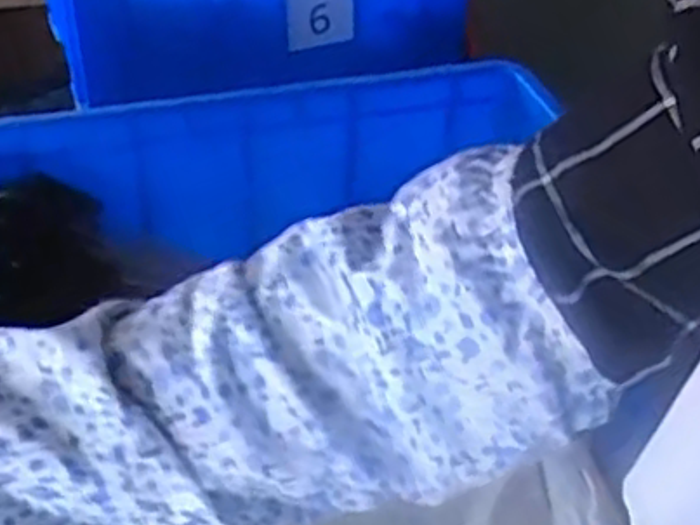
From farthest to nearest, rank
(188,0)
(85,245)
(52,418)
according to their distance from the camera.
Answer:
(188,0) > (85,245) > (52,418)

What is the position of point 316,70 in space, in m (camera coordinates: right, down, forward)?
(-0.050, -0.286, 1.515)

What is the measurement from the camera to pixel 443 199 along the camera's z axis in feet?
1.026

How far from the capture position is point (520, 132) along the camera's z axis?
43.53 inches

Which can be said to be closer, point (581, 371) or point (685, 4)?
point (685, 4)

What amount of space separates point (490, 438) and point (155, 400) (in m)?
0.111

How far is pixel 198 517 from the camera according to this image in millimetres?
343

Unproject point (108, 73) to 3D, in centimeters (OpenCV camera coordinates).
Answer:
(-33.6, -26.2, 140.0)

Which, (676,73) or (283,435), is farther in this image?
(283,435)

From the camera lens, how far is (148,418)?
332 mm

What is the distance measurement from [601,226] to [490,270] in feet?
0.112

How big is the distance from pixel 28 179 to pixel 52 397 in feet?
2.147

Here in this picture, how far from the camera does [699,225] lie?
0.891ft

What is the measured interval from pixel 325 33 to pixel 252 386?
1.202m

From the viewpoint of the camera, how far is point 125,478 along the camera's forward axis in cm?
33.0

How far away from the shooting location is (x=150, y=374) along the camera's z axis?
0.341 m

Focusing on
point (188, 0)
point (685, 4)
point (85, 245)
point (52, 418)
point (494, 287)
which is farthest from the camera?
point (188, 0)

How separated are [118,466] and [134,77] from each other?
3.787 feet

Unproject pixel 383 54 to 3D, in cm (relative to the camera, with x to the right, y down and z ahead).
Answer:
(5.0, -31.6, 155.2)

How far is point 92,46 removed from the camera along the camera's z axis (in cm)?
135.7

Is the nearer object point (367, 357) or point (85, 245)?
point (367, 357)

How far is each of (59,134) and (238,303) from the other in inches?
26.28

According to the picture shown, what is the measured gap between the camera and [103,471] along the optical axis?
0.329 m
